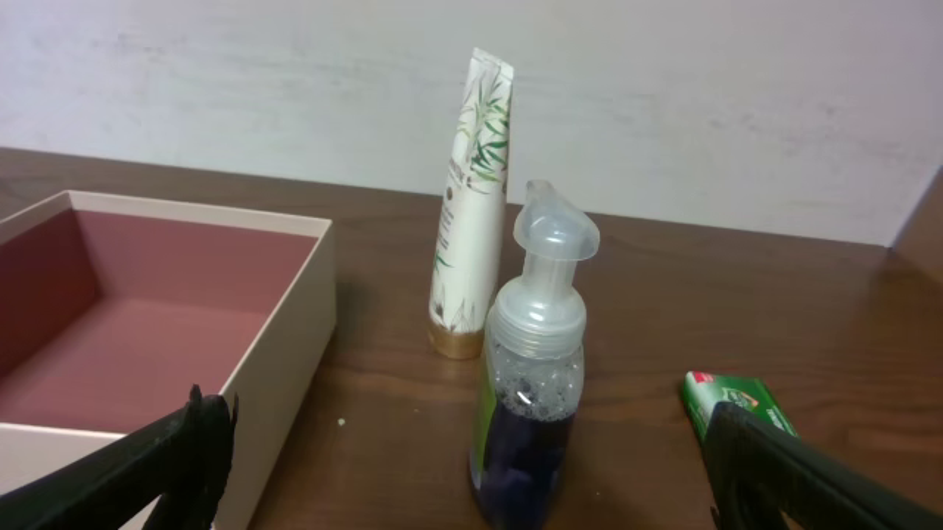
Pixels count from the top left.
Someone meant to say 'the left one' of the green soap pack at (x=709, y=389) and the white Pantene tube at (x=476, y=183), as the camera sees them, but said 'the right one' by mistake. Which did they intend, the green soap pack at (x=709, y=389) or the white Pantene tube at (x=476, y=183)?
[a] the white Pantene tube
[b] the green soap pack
[a]
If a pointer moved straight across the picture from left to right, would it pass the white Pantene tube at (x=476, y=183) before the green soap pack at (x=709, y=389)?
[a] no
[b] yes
[b]
